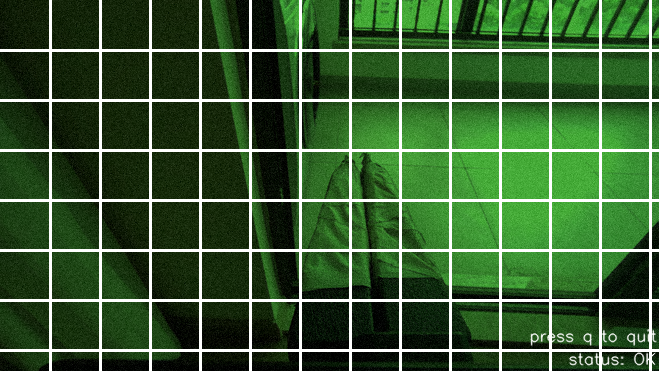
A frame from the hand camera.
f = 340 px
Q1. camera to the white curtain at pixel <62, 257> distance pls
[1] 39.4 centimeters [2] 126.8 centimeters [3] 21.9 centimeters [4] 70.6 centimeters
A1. [1]

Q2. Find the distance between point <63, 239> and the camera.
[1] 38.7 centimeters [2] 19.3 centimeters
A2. [1]

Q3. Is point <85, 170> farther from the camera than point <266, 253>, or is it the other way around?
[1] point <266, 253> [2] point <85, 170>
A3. [1]

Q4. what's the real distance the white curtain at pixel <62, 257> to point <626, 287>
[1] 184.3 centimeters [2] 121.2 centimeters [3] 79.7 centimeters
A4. [2]

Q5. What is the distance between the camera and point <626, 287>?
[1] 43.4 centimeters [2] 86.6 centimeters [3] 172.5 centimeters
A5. [2]

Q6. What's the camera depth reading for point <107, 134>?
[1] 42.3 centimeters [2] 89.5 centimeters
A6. [1]

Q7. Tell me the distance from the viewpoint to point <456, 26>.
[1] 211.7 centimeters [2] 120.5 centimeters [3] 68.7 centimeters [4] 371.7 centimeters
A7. [1]

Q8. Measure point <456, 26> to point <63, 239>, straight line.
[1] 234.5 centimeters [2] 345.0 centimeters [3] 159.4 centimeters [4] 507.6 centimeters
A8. [1]

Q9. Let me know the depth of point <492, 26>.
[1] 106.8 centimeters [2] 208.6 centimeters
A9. [2]

